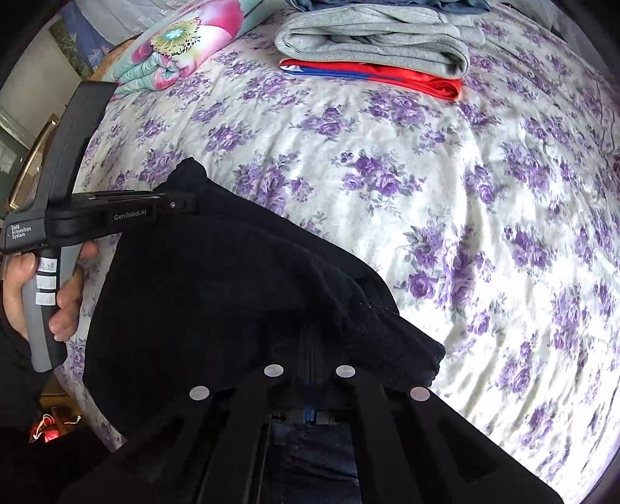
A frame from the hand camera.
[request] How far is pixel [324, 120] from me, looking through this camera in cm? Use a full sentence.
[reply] Measured from the camera, pixel [324, 120] is 21.2cm away.
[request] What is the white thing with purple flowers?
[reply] It is a floral bedsheet.
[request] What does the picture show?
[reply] A hand-held gripper device is being used on a dark garment on a bed, with folded fabric items nearby.
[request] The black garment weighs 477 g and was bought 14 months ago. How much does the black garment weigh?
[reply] The black garment weighs 477 g.
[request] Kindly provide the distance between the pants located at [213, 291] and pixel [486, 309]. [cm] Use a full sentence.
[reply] The pants located at [213, 291] and pixel [486, 309] sit about 20.1cm from each other.
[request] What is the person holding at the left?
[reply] It is a hand-held gripper device.
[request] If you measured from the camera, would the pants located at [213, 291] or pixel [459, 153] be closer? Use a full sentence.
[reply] Of the pants located at [213, 291] and pixel [459, 153], the shallower in depth is the pants located at [213, 291].
